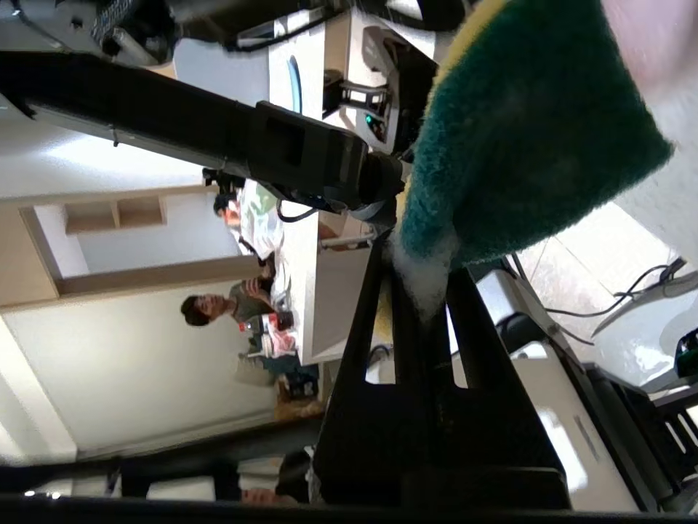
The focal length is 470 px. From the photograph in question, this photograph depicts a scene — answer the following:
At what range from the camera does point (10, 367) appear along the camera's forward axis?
348.2cm

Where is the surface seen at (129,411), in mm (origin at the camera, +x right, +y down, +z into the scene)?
(-1880, 1276, 4056)

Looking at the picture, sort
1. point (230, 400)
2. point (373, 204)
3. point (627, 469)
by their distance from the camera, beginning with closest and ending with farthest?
point (627, 469), point (373, 204), point (230, 400)

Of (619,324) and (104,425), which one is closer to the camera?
(619,324)

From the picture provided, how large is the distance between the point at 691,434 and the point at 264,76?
1605 millimetres

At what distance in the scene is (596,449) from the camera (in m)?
0.386

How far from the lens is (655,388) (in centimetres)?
98.2

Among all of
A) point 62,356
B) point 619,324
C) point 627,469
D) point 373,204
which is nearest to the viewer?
point 627,469

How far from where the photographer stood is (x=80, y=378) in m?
3.732

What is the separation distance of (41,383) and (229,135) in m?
4.061

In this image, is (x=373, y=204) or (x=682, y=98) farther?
(x=373, y=204)

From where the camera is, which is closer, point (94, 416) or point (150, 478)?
point (150, 478)

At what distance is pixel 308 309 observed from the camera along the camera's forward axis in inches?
64.15

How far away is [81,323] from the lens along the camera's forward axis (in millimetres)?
3496

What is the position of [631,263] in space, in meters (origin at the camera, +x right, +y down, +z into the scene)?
(0.650, 0.004, 1.044)

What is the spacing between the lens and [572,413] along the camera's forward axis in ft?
1.307

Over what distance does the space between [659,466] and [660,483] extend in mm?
36

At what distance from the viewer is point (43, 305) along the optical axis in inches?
131.43

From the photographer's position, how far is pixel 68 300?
3.365 meters

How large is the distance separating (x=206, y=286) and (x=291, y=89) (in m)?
2.625

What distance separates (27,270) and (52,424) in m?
1.482

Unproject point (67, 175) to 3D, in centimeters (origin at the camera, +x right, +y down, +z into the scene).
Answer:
(-179.4, -55.7, 304.1)

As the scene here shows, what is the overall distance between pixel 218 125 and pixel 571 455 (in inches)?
16.39
